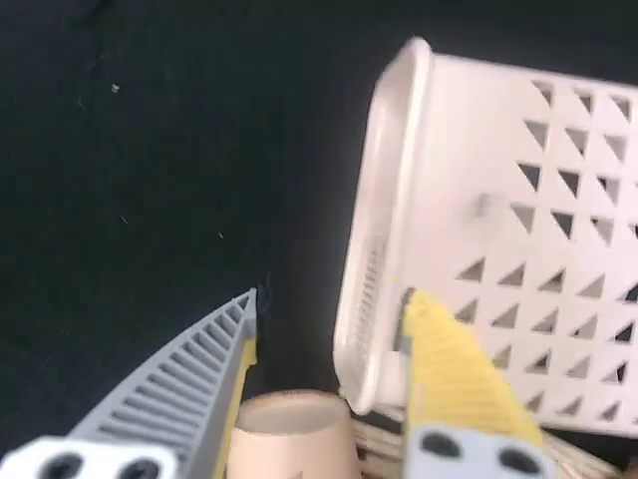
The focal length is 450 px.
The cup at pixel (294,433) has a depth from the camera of 6.8 inches.
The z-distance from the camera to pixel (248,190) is 8.6 inches.
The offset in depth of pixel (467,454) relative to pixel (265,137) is -5.6 inches.
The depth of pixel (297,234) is 8.7 inches.
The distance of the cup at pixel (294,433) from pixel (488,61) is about 7.5 inches.
